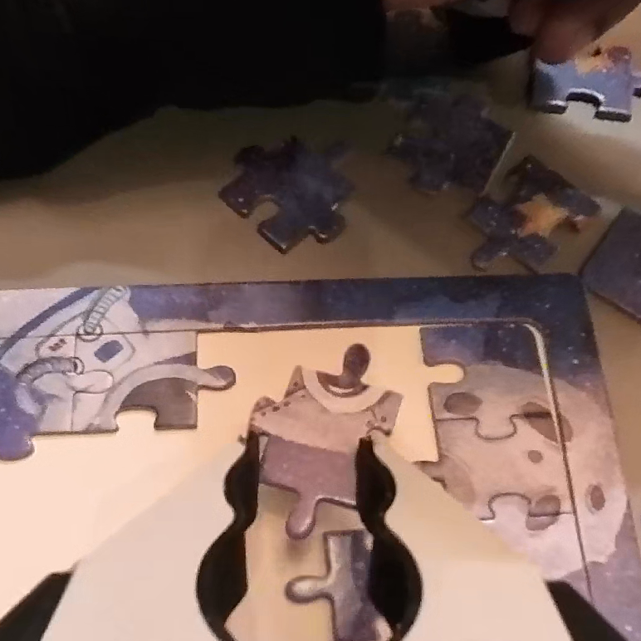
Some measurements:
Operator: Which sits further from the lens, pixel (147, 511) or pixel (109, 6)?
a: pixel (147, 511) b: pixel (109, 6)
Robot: b: pixel (109, 6)
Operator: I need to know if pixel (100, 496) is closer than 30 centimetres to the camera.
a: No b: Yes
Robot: b: Yes
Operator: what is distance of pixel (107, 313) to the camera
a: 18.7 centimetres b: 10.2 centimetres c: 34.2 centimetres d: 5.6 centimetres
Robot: a: 18.7 centimetres
